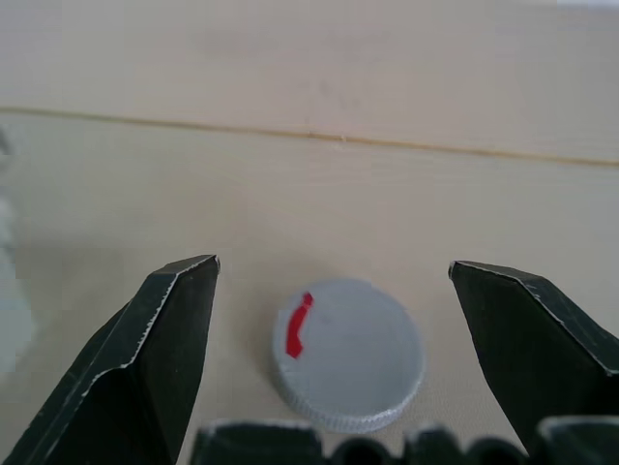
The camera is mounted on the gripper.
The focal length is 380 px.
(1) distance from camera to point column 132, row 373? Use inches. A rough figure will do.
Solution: That's 2 inches.
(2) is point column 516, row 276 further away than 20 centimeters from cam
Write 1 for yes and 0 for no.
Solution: 0
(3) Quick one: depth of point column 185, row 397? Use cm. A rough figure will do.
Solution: Somewhere near 8 centimeters.
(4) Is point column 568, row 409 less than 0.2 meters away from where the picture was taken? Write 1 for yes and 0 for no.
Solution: 1
